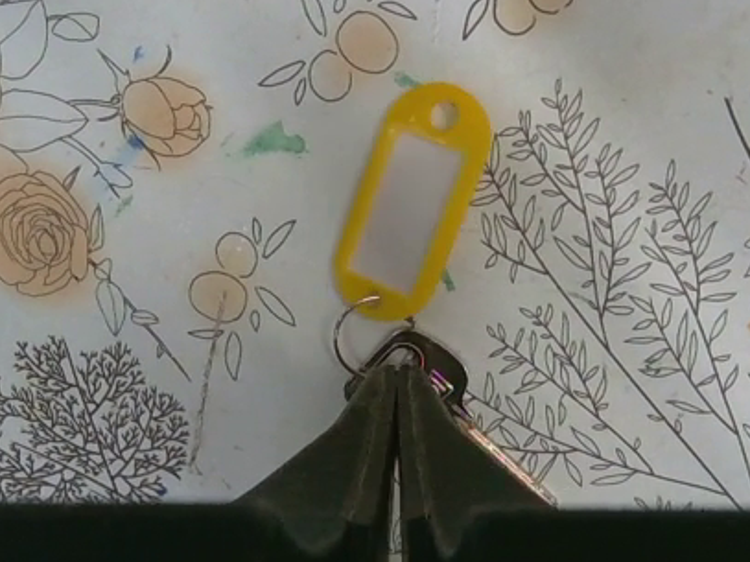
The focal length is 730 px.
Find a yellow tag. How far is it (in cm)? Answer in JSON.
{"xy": [428, 159], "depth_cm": 14.6}
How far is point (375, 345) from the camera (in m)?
0.15
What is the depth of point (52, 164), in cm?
15.2
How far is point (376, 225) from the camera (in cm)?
14.9
